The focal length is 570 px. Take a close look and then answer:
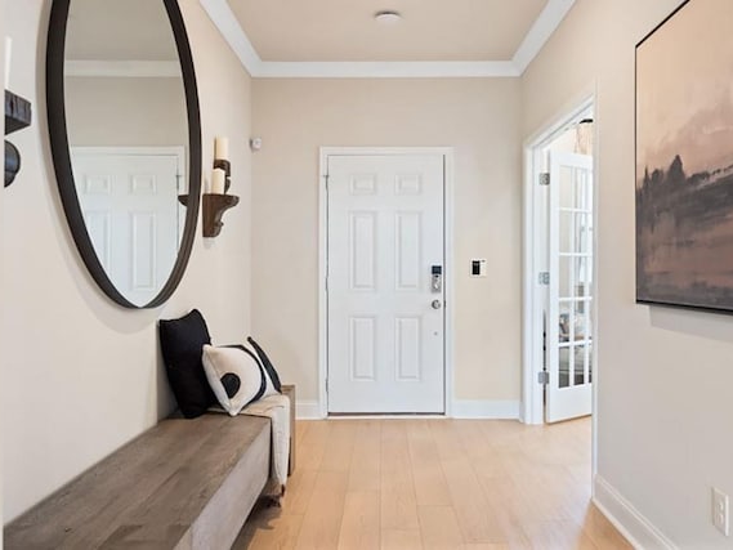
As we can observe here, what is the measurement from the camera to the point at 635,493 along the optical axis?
7.28 feet

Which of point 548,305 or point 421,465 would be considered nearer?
point 421,465

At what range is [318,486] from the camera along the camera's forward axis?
2832 millimetres

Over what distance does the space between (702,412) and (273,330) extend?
2.90 m

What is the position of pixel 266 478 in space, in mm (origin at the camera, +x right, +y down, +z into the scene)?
(-404, 821, 2313)

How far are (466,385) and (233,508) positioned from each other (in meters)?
2.55

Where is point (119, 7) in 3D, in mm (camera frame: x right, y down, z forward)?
(-856, -929, 2005)

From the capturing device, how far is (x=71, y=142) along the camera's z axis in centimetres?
166

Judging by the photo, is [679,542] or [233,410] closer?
[679,542]

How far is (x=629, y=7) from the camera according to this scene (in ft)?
7.34

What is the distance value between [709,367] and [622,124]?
3.55 feet

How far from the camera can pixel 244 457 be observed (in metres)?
1.93

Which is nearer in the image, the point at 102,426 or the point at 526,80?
the point at 102,426

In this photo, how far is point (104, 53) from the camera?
188cm

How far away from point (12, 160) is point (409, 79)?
3231 mm

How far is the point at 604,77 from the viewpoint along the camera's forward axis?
2.49m

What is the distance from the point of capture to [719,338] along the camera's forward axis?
1.66 meters

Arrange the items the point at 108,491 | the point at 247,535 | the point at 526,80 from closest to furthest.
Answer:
the point at 108,491 < the point at 247,535 < the point at 526,80

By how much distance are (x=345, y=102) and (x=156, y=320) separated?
234 centimetres

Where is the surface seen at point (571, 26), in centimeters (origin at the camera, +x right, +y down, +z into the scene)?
(107, -130, 294)

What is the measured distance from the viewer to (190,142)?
268 centimetres

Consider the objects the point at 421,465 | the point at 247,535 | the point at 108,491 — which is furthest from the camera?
the point at 421,465

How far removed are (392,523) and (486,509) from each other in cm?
45
